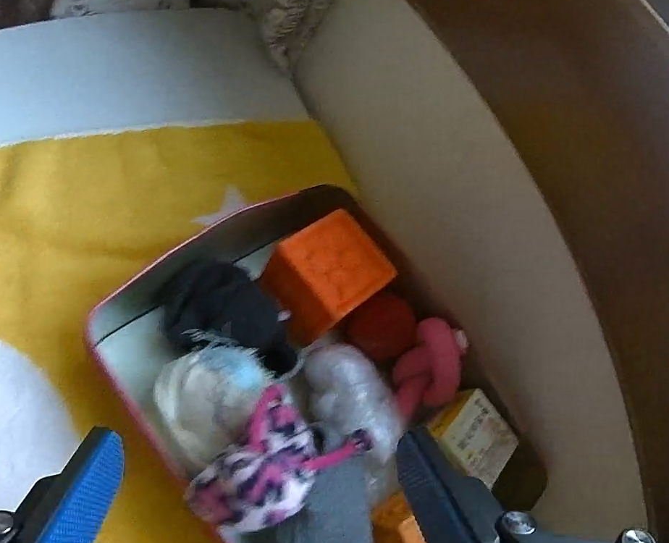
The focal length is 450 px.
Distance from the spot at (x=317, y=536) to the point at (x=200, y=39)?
417 mm.

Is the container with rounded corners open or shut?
Open

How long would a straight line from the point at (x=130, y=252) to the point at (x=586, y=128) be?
267 mm.

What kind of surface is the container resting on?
It is resting on a yellow fabric with pale shapes on it, including a star.

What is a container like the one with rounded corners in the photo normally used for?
It is normally used for storing things.

